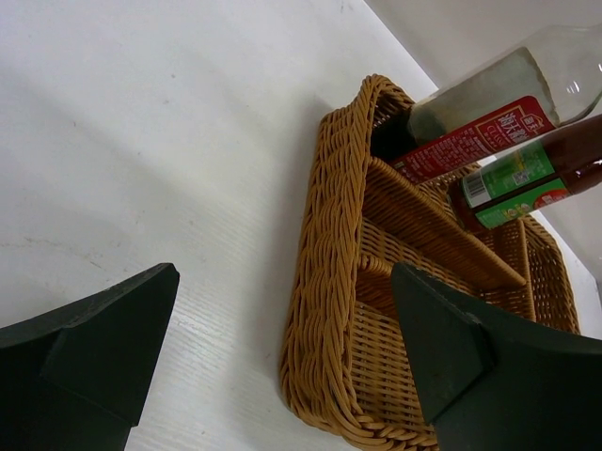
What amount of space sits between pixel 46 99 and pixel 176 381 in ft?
0.568

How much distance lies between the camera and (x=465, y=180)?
0.325 m

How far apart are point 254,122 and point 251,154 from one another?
0.031 meters

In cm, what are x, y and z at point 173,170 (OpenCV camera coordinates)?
(-7.9, -3.9, 23.9)

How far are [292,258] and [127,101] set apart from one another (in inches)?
6.11

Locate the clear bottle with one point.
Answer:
(499, 94)

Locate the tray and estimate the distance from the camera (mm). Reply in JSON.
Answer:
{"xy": [339, 282], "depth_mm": 214}

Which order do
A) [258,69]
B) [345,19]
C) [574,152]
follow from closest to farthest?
1. [574,152]
2. [258,69]
3. [345,19]

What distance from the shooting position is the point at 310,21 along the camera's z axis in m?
0.398

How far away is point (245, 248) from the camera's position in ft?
0.838

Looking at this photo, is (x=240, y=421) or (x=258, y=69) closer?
(x=240, y=421)

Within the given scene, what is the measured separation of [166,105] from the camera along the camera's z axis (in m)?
0.251

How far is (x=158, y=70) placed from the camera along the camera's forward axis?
25.6 centimetres

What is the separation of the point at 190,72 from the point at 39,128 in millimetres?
116

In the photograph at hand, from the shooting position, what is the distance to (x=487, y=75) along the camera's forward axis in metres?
0.256

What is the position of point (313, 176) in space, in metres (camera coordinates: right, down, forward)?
(0.017, -0.046, 0.311)

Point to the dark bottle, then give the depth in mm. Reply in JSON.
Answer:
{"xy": [527, 178], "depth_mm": 291}

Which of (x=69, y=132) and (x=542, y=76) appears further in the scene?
(x=542, y=76)

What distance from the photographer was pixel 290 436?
232mm

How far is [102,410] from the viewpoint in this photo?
0.095 meters
